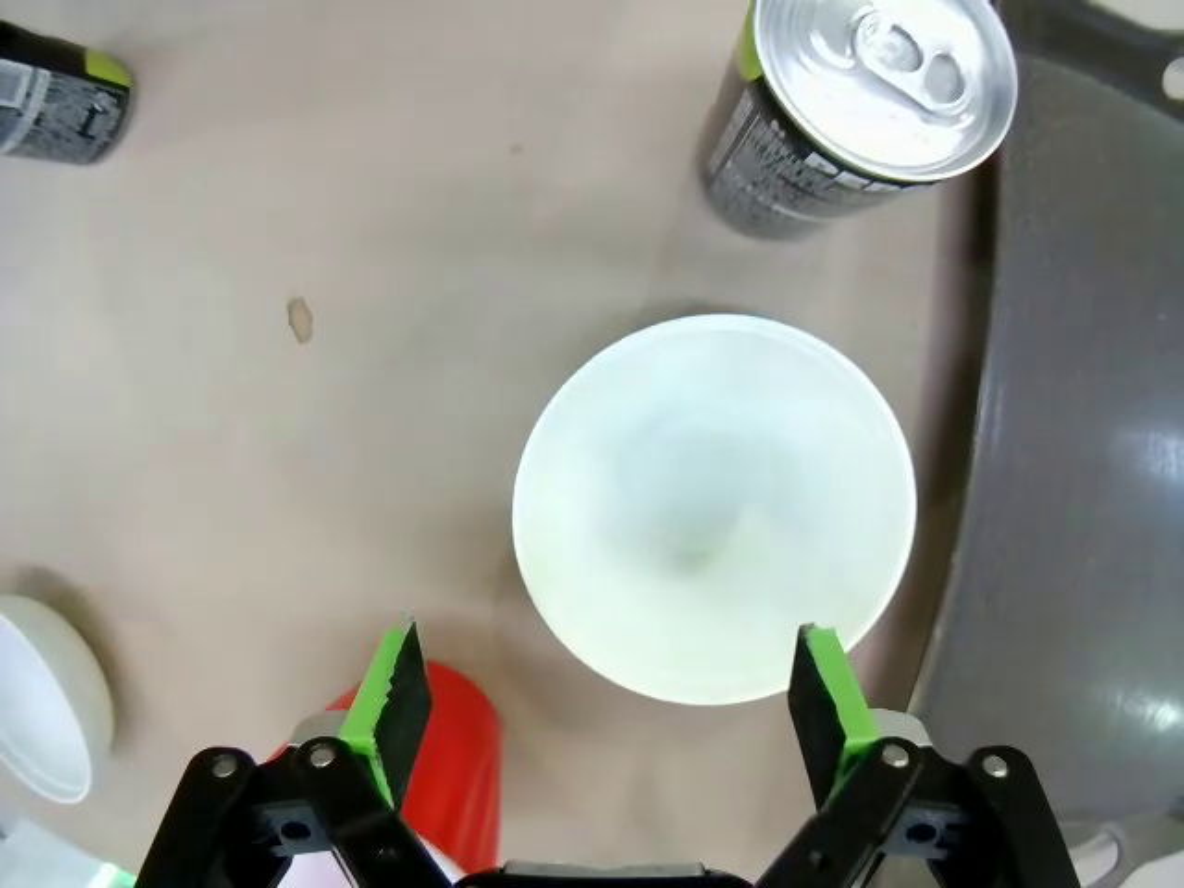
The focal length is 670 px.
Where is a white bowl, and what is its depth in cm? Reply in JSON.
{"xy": [715, 502], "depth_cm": 22.9}
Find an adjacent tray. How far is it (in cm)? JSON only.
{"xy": [1094, 407], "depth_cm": 20.7}
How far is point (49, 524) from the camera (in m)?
0.256
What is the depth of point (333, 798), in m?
0.085
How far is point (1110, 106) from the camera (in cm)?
18.2
